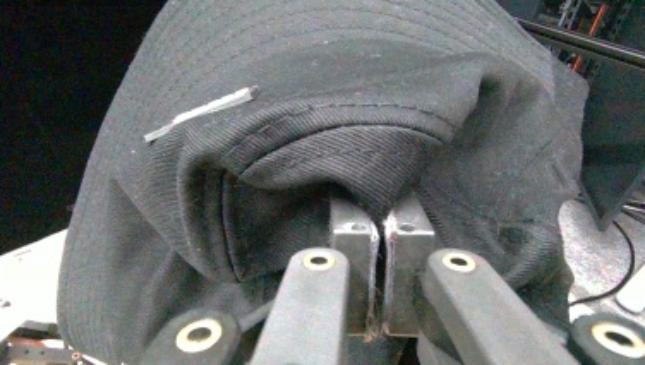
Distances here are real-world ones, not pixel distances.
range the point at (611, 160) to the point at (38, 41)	1.80m.
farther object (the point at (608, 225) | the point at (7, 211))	The point at (608, 225).
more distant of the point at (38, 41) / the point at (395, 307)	The point at (38, 41).
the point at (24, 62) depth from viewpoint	0.86m.
